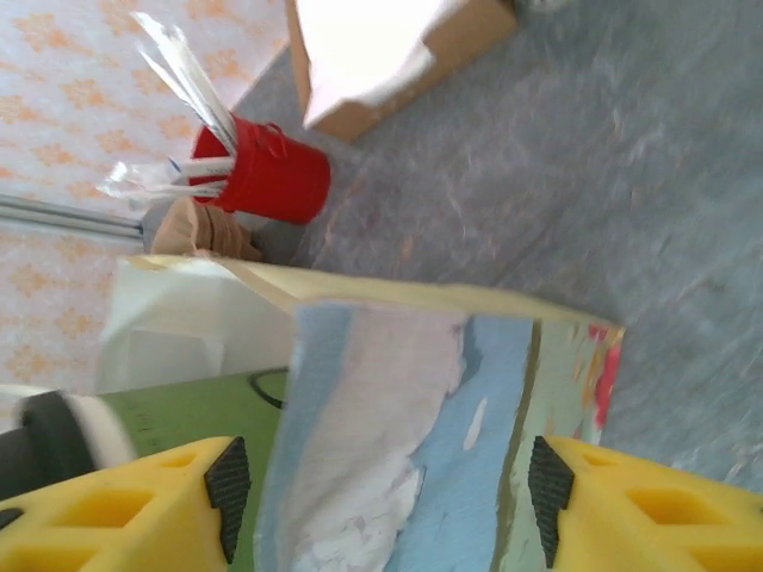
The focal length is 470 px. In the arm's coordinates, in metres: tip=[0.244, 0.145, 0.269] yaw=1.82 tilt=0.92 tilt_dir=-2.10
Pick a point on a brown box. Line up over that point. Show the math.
Brown box: at (483, 23)
Where the gripper would land: (678, 382)
Offset right in the image ≈ -0.107 m
Offset up in the image ≈ 0.275 m
Image right, in the arm's axes = (cos(yaw), sin(yaw)) = (cos(1.82), sin(1.82)) = (-0.247, 0.969)
Image up, in the arm's axes = (-sin(yaw), cos(yaw)) = (-0.969, -0.247)
Move = offset right × image right + offset up × image up = -0.107 × (-0.247, 0.969) + 0.275 × (-0.969, -0.247) = (-0.240, -0.172) m
Goal = tip + move = (0.244, 0.145) + (-0.240, -0.172) = (0.004, -0.027) m
Length of the move = √((-0.240)² + (-0.172)²) = 0.295 m
Already lined up (within 0.02 m)? 0.295 ≥ 0.02, so no
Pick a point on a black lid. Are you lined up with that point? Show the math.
Black lid: at (45, 452)
Where the gripper would land: (678, 382)
Offset right in the image ≈ -0.082 m
Offset up in the image ≈ -0.005 m
Image right, in the arm's axes = (cos(yaw), sin(yaw)) = (cos(1.82), sin(1.82)) = (-0.247, 0.969)
Image up, in the arm's axes = (-sin(yaw), cos(yaw)) = (-0.969, -0.247)
Move = offset right × image right + offset up × image up = -0.082 × (-0.247, 0.969) + (-0.005) × (-0.969, -0.247) = (0.025, -0.078) m
Goal = tip + move = (0.244, 0.145) + (0.025, -0.078) = (0.269, 0.067) m
Length of the move = √(0.025² + (-0.078)²) = 0.082 m
Lined up (within 0.02 m)? 0.082 ≥ 0.02, so no
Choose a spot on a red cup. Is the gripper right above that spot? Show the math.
Red cup: at (279, 181)
Where the gripper would land: (678, 382)
Offset right in the image ≈ -0.319 m
Offset up in the image ≈ 0.185 m
Image right, in the arm's axes = (cos(yaw), sin(yaw)) = (cos(1.82), sin(1.82)) = (-0.247, 0.969)
Image up, in the arm's axes = (-sin(yaw), cos(yaw)) = (-0.969, -0.247)
Move = offset right × image right + offset up × image up = -0.319 × (-0.247, 0.969) + 0.185 × (-0.969, -0.247) = (-0.100, -0.355) m
Goal = tip + move = (0.244, 0.145) + (-0.100, -0.355) = (0.144, -0.210) m
Length of the move = √((-0.100)² + (-0.355)²) = 0.369 m
Lined up (within 0.02 m)? 0.369 ≥ 0.02, so no
